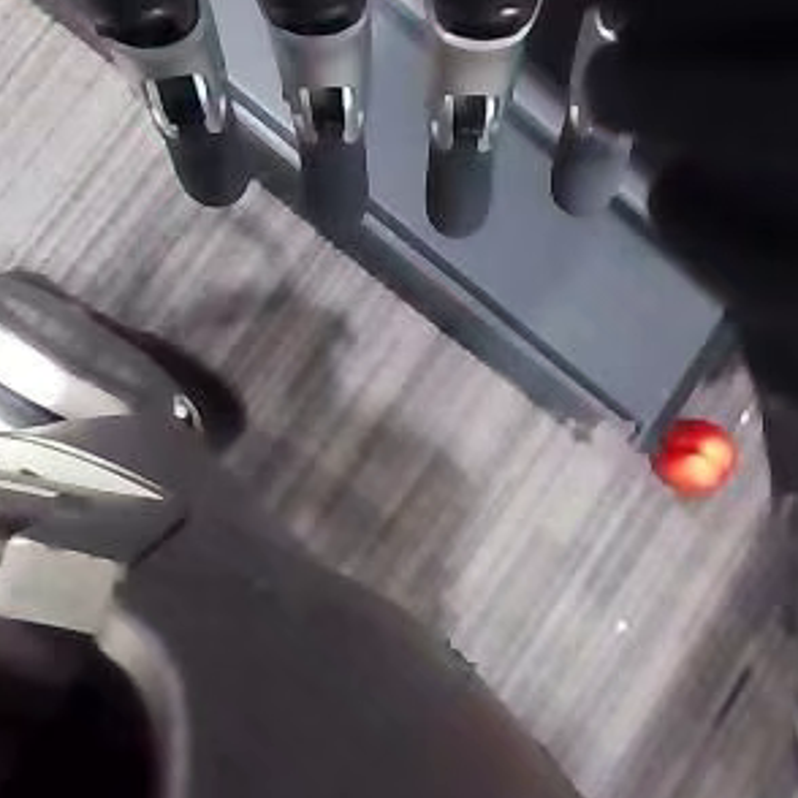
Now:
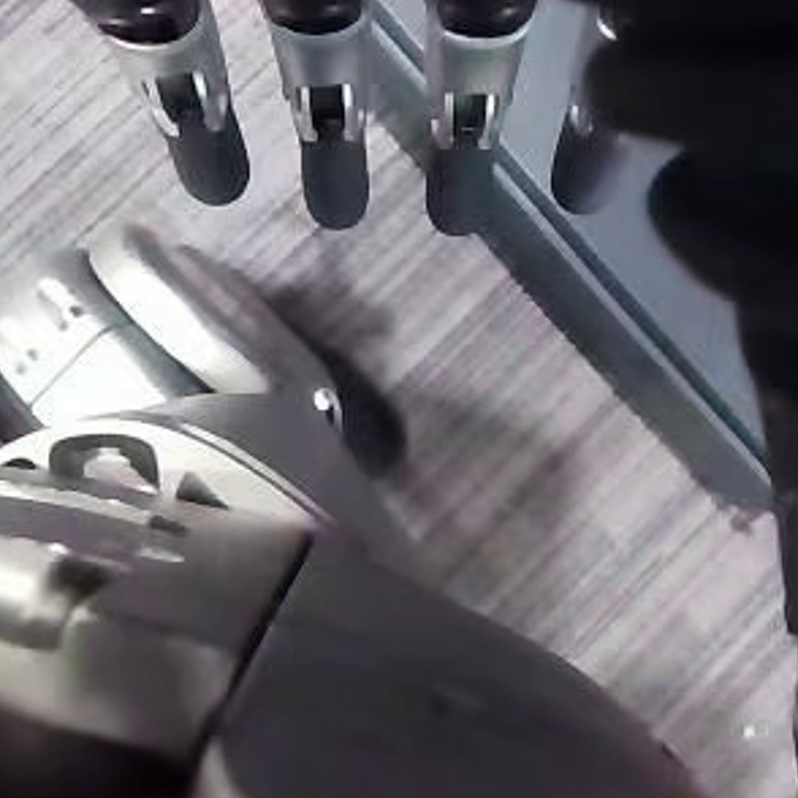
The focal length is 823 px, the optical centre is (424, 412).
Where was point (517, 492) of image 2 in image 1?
[364, 442]
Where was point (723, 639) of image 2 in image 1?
[582, 544]
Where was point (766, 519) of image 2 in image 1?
[606, 426]
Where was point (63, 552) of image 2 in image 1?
moved
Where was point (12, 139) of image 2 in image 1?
out of view
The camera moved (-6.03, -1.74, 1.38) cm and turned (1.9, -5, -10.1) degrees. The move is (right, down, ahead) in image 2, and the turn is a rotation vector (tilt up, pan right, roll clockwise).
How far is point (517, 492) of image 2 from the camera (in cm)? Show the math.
Same point in image 1: (364, 442)
Lens distortion: small
With the camera's turn undone = (364, 442) rotated by (-1.9, 5, 10.1) degrees = (429, 464)
Disparity in x = 429 − 517 = -88 px
Pixels from centre = 429 − 424 = 5 px
Depth = (focal length × move right − pixels from centre × move ahead) ÷ disparity = (823 × (-6.03) − 5 × 1.38) ÷ (-88) = (-4962.69 − 6.9) ÷ (-88) = -4969.59 ÷ (-88) = 56.5 cm
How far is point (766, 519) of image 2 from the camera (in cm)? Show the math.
Same point in image 1: (606, 426)
Lens distortion: small
With the camera's turn undone = (606, 426) rotated by (-1.9, 5, 10.1) degrees = (675, 493)
Disparity in x = 675 − 766 = -91 px
Pixels from centre = 675 − 424 = 251 px
Depth = (focal length × move right − pixels from centre × move ahead) ÷ disparity = (823 × (-6.03) − 251 × 1.38) ÷ (-91) = (-4962.69 − 346.38) ÷ (-91) = -5309.07 ÷ (-91) = 58.3 cm
